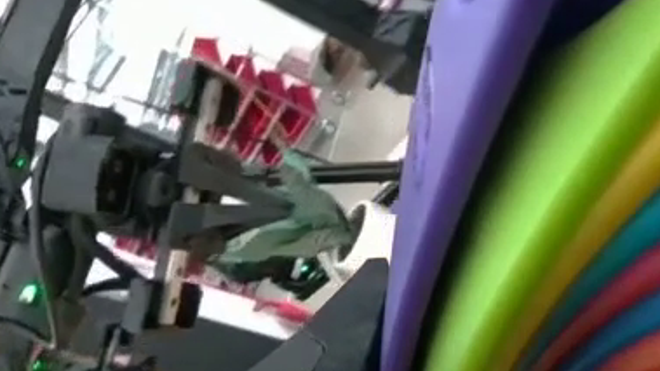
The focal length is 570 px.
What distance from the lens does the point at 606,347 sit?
0.209ft

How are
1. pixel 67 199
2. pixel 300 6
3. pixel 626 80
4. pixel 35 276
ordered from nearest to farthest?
pixel 626 80, pixel 67 199, pixel 35 276, pixel 300 6

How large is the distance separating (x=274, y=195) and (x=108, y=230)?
0.113 m

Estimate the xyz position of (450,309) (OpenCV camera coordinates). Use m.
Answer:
(0.015, 0.015, 0.069)

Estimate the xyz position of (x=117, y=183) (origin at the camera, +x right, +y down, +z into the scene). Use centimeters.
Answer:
(-12.9, -0.1, 36.3)

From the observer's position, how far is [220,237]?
0.385 meters

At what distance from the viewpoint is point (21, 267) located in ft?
1.285

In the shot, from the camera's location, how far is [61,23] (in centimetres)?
45.5

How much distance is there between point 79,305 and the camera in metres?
0.413

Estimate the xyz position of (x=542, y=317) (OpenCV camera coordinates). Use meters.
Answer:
(0.024, 0.015, 0.062)

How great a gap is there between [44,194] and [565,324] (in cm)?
35.4

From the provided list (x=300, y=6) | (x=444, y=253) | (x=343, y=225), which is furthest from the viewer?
(x=343, y=225)

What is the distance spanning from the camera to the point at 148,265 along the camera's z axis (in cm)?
40.9

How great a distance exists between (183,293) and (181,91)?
137mm

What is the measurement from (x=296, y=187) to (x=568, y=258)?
63.4 centimetres

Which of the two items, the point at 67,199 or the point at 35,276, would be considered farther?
the point at 35,276

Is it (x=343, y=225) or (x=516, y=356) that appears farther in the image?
(x=343, y=225)

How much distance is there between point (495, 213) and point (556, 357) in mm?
23

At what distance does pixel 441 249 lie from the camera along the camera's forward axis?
0.066 metres

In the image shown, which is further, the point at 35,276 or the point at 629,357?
the point at 35,276

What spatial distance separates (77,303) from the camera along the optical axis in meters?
0.411

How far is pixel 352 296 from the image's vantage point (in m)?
0.086
